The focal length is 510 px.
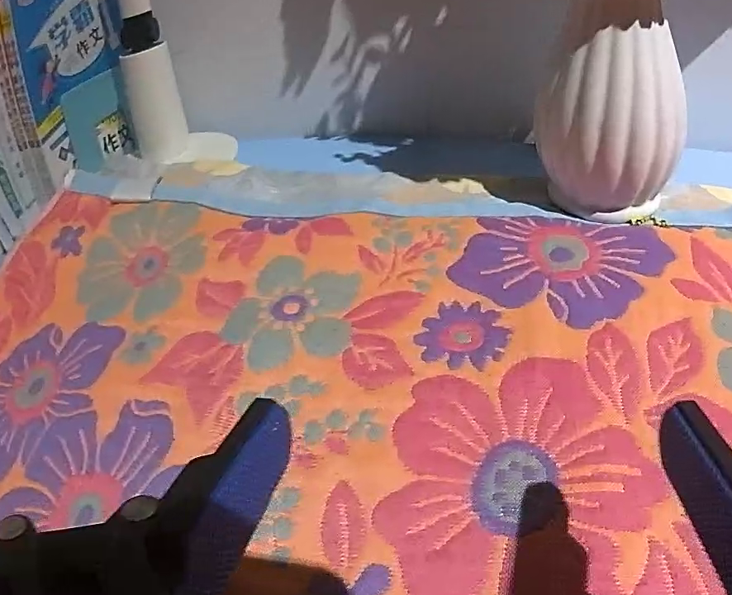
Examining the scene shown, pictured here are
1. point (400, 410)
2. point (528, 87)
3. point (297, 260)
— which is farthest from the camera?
point (528, 87)

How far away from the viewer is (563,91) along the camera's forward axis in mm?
240

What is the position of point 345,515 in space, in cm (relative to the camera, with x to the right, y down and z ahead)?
(-0.9, 7.2, 15.9)

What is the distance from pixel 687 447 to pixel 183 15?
0.50m

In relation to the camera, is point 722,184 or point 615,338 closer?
point 615,338

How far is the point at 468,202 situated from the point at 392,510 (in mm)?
208

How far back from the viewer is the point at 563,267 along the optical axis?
0.787ft

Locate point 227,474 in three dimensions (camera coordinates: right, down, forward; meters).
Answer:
(-0.027, 0.033, 0.089)

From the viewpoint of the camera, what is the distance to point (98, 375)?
0.741 ft

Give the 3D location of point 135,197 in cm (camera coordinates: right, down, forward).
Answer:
(-17.0, -6.8, 33.8)

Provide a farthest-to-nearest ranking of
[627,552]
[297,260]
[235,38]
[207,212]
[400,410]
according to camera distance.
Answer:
[235,38] > [207,212] > [297,260] > [400,410] > [627,552]

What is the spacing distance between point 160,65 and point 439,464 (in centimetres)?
38.7

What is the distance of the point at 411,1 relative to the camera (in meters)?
0.35

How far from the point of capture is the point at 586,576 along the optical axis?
126 mm

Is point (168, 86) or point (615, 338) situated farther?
point (168, 86)

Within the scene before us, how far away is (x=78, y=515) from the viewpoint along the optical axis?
0.17 meters

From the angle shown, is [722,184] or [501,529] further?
[722,184]

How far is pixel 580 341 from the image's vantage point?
0.657ft

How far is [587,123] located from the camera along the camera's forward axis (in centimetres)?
23.6

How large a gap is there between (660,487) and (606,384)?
4.9 cm

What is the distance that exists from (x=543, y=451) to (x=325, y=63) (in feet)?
1.20

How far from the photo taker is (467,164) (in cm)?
36.0

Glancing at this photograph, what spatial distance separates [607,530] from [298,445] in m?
0.11
